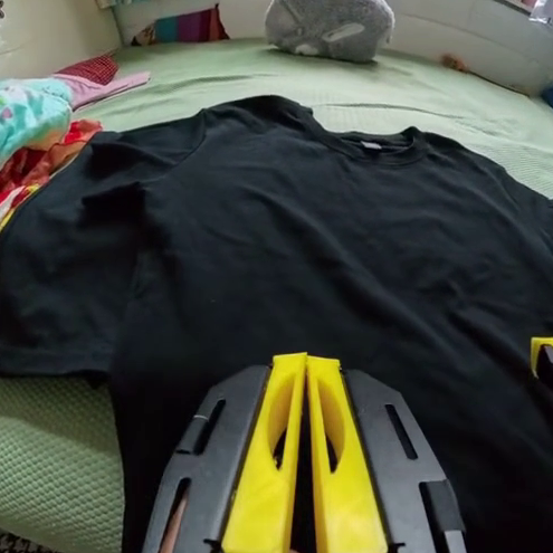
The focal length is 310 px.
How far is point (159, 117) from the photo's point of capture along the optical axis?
711 mm

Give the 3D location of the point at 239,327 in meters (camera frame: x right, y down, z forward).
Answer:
(-0.032, 0.042, 0.264)

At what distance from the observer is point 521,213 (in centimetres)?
43.2

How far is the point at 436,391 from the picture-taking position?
247mm

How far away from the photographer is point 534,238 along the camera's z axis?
38.4cm

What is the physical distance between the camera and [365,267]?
350 millimetres

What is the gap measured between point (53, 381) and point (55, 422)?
0.152ft

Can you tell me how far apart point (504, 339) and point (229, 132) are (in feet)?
1.509

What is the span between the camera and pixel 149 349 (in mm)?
240

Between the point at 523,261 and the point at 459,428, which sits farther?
the point at 523,261

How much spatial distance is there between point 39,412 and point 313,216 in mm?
381

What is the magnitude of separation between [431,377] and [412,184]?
12.73 inches

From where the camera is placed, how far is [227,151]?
1.414 ft

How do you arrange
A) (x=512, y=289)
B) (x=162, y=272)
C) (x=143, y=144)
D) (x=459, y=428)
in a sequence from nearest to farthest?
(x=459, y=428)
(x=162, y=272)
(x=512, y=289)
(x=143, y=144)

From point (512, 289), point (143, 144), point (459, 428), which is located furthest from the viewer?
point (143, 144)

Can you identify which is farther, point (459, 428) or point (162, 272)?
point (162, 272)

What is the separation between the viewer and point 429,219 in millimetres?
413

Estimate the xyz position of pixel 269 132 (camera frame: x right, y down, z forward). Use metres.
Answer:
(-0.014, -0.228, 0.483)

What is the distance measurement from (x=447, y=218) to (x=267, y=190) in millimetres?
255

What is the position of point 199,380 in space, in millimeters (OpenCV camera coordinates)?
(-62, 78, 232)

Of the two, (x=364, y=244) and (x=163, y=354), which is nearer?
(x=163, y=354)

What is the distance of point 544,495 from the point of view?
0.173 metres

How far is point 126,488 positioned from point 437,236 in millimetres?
449
